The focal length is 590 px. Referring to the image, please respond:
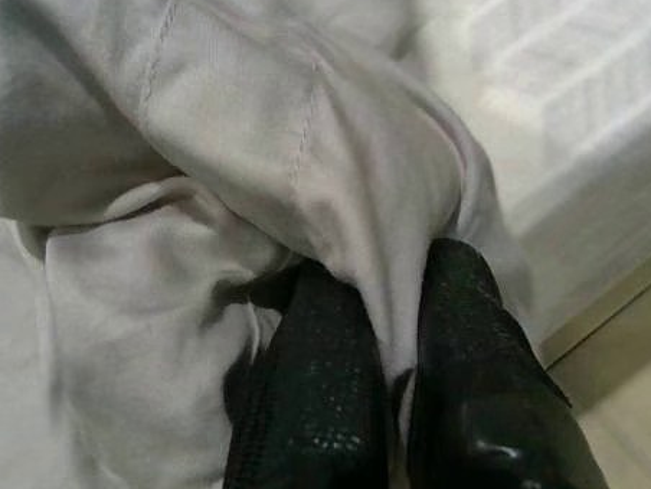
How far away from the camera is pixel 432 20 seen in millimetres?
366

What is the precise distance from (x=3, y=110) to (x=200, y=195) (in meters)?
0.033

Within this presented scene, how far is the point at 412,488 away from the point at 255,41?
0.220 ft

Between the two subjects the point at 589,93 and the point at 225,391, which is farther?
the point at 589,93

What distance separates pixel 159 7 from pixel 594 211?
31.3 cm

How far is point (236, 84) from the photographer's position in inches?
3.36

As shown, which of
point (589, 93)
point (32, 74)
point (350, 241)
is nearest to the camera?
point (350, 241)

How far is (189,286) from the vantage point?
97 mm

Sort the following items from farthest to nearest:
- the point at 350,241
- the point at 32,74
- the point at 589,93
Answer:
the point at 589,93, the point at 32,74, the point at 350,241

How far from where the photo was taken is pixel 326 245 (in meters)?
0.071

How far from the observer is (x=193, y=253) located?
0.099 metres

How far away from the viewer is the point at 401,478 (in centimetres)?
6.6

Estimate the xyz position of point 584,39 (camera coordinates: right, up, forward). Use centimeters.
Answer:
(15.6, 12.3, 34.0)

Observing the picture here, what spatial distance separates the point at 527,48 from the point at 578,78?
3.5cm

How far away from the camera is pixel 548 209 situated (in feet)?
1.051

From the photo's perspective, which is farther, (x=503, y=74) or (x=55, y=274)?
(x=503, y=74)

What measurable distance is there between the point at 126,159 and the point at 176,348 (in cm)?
3.6

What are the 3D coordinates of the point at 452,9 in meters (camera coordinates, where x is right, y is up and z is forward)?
(0.082, 0.151, 0.367)

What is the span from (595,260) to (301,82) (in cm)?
37.9

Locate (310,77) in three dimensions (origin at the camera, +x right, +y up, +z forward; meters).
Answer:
(-0.002, 0.025, 0.085)

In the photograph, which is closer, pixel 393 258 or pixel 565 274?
pixel 393 258

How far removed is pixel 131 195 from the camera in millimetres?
104

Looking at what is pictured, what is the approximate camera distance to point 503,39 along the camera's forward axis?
35.0 centimetres
